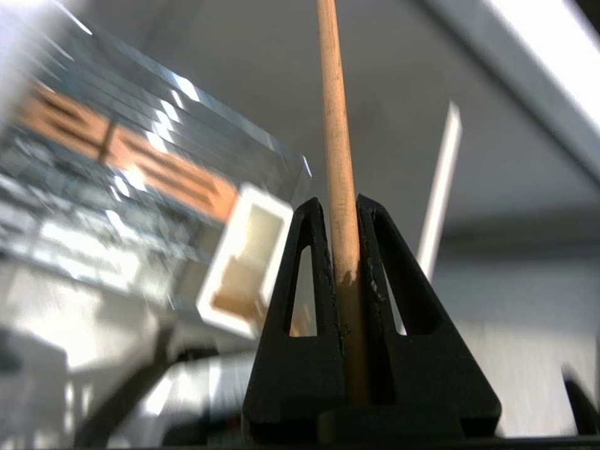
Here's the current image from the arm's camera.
Q1. Need depth of the surface at x=588, y=222 from the camera.
[a] 35.7cm
[b] 67.3cm
A1. b

Q2. is the surface at x=497, y=84 further away than 31cm from cam
[a] No
[b] Yes
A2. b

Q3. Between the surface at x=529, y=32 and the surface at x=164, y=28, how much farther out is the latter?
[a] 185.0cm
[b] 84.6cm
[c] 38.7cm
[d] 17.7cm
A3. d

